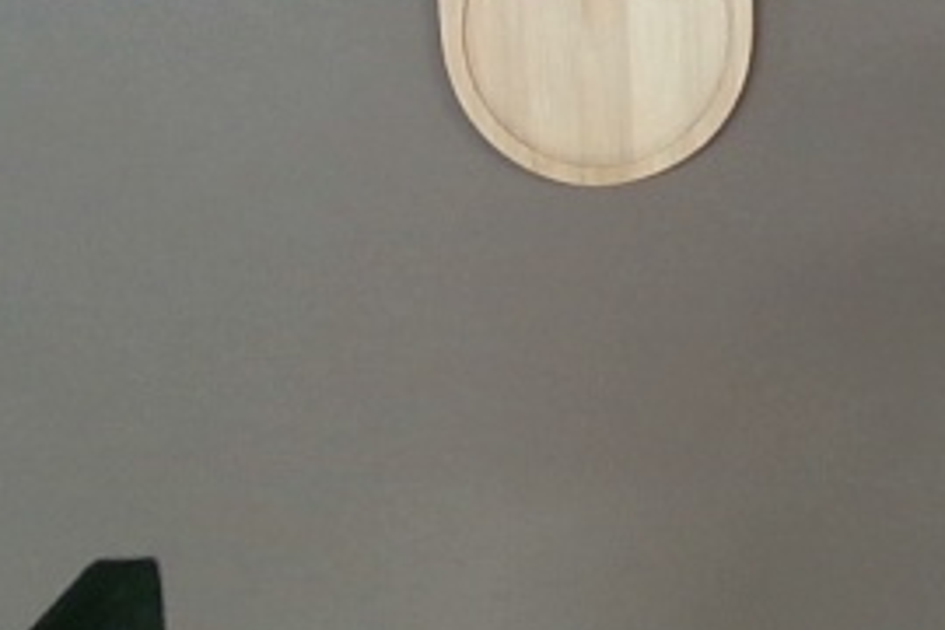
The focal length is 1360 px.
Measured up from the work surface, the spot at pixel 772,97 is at 0 cm.
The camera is 61 cm above the work surface.
